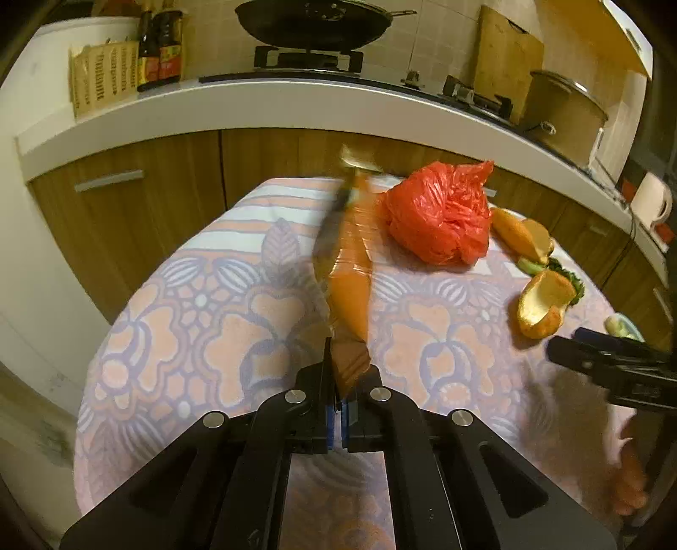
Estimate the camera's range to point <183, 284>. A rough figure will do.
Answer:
~15 centimeters
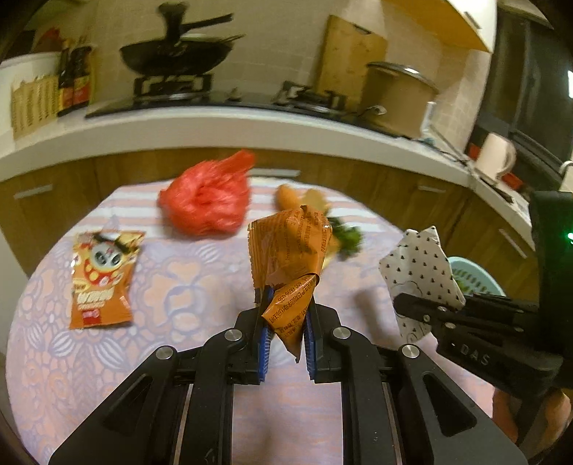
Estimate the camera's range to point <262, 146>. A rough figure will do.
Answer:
~34 centimeters
